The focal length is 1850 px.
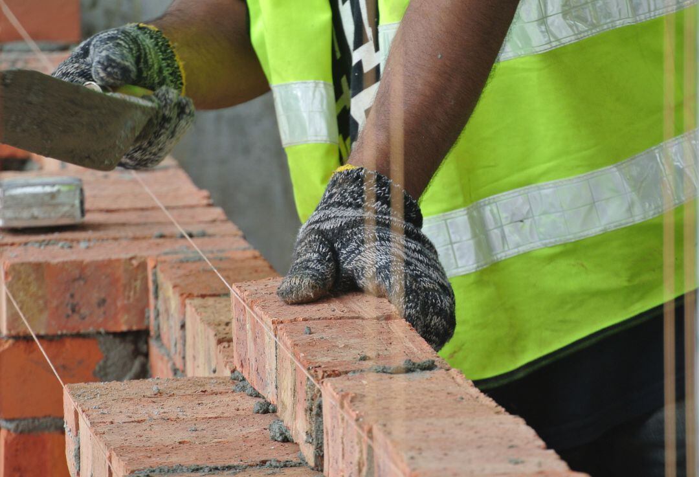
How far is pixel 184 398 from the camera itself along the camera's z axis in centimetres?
358

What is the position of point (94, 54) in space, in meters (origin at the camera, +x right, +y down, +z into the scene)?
(-0.68, -0.49, 4.96)

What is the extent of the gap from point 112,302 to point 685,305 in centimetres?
189

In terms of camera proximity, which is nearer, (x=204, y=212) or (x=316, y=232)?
(x=316, y=232)

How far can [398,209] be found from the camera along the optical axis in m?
3.33

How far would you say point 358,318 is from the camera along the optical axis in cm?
323

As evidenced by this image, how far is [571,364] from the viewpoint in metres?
4.50

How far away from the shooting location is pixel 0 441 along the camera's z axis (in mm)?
5469

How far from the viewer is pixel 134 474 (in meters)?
2.79

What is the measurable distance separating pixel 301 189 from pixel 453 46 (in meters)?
1.54

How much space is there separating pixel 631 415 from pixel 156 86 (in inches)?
64.5

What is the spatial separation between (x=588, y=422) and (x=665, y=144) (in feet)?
2.34

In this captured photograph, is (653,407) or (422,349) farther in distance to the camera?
(653,407)

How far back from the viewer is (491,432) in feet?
7.75

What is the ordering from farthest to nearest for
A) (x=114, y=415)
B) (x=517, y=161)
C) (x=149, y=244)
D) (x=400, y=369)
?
1. (x=149, y=244)
2. (x=517, y=161)
3. (x=114, y=415)
4. (x=400, y=369)

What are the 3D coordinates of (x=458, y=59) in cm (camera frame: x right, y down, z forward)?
(20, -33, 338)

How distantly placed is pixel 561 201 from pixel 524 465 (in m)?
2.15

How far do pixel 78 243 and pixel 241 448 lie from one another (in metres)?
2.88

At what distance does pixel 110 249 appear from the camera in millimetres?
5711

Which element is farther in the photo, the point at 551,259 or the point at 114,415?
the point at 551,259

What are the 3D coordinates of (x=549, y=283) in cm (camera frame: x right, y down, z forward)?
(48, 11, 439)

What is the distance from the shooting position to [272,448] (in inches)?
121

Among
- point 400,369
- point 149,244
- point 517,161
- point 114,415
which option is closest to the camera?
point 400,369
